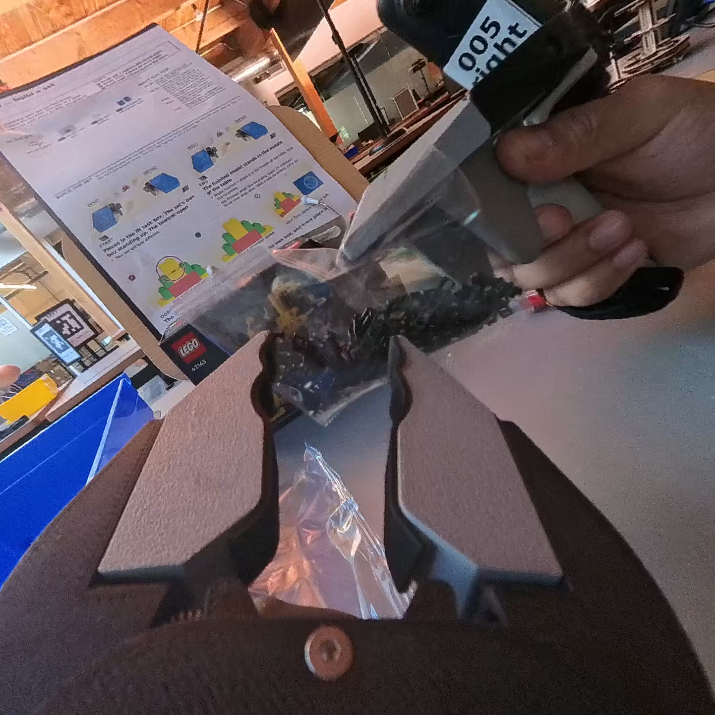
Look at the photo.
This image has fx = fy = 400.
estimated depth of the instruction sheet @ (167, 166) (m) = 0.466
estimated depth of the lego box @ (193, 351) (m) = 0.306
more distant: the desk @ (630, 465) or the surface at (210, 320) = desk @ (630, 465)
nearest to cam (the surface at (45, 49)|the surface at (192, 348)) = surface at (192, 348)
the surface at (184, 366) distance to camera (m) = 0.307
